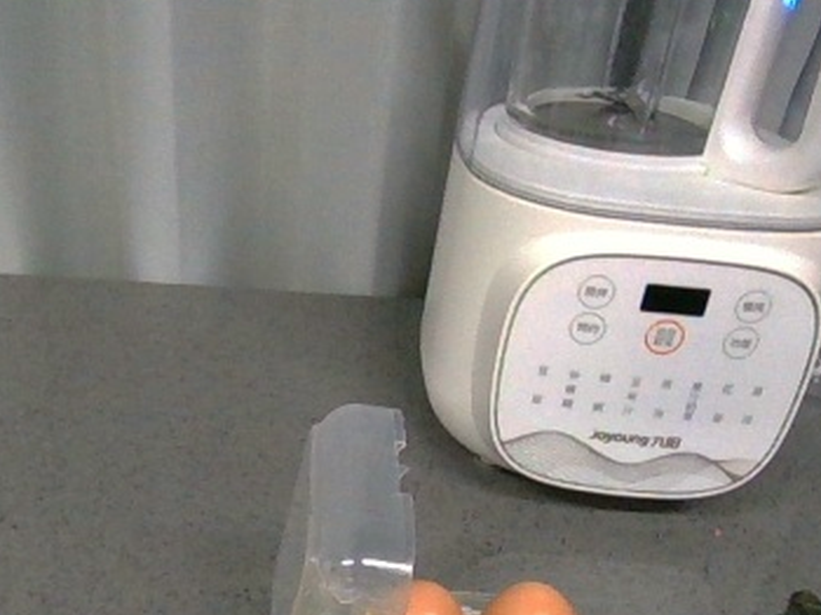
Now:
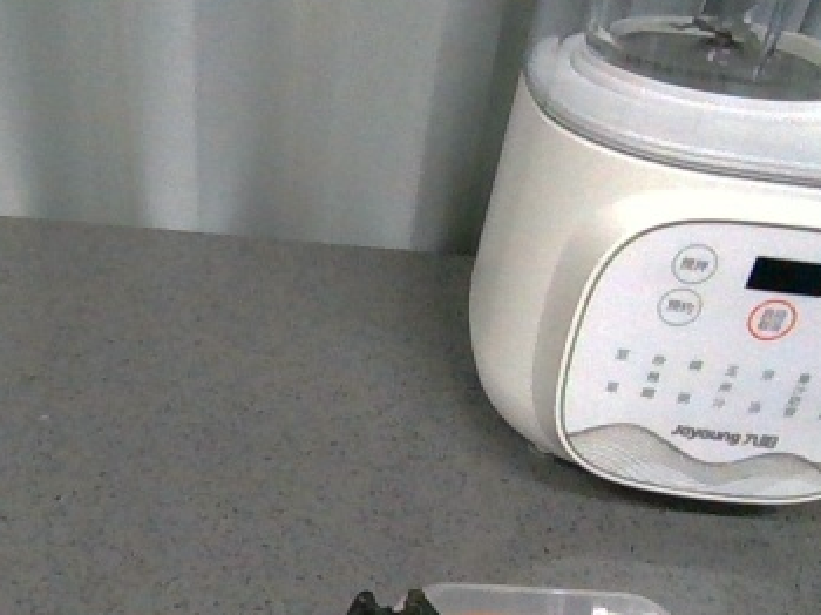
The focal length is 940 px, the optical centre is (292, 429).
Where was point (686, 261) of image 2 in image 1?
[589, 289]
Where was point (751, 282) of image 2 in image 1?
[645, 305]
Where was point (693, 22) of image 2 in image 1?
[594, 92]
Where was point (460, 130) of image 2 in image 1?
[412, 187]
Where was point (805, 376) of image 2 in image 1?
[698, 385]
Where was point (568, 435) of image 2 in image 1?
[504, 443]
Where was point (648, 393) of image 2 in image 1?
[567, 403]
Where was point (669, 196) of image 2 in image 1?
[574, 235]
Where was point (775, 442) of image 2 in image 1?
[678, 443]
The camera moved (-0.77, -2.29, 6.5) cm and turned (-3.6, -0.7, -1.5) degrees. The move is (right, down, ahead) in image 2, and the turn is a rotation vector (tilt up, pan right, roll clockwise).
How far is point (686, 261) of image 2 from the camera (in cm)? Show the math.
Match in image 1: (589, 289)
Lens distortion: small
With the camera's turn undone = (589, 289) rotated by (3.6, 0.7, 1.5) degrees = (610, 235)
Shift in x = 610 − 686 = -76 px
Pixels from centre = 610 − 292 = 318 px
Depth = (focal length × move right − pixels from centre × move ahead) / shift = (940 × (-0.77) − 318 × 6.5) / (-76) = (-723.8 − 2067) / (-76) = -2790.8 / (-76) = 36.7 cm
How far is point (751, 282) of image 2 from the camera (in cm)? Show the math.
Match in image 1: (645, 305)
Lens distortion: small
With the camera's turn undone = (645, 305) rotated by (3.6, 0.7, 1.5) degrees = (666, 253)
Shift in x = 666 − 751 = -85 px
Pixels from centre = 666 − 292 = 374 px
Depth = (focal length × move right − pixels from centre × move ahead) / shift = (940 × (-0.77) − 374 × 6.5) / (-85) = (-723.8 − 2431) / (-85) = -3154.8 / (-85) = 37.1 cm
